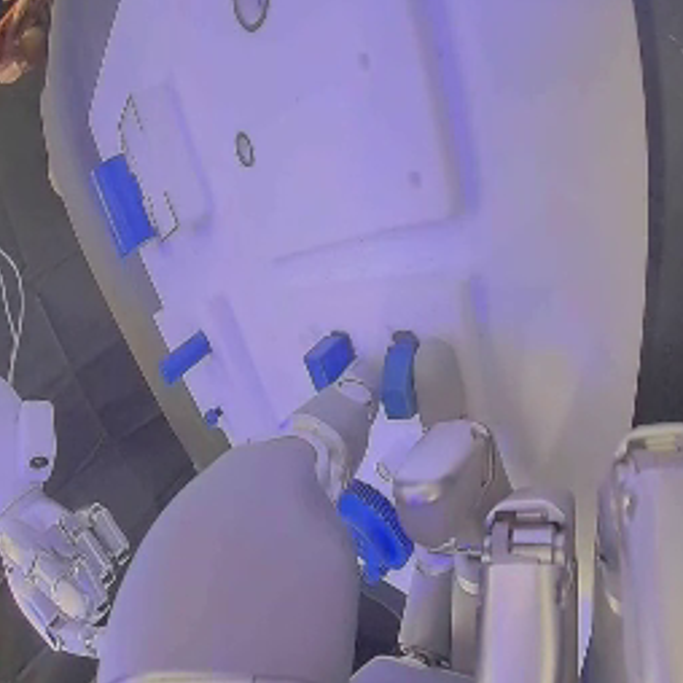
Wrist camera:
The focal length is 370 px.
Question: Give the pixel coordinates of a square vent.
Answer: not in the image

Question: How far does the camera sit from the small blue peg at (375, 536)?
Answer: approximately 20.6 cm

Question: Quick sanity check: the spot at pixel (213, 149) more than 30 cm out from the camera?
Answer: no

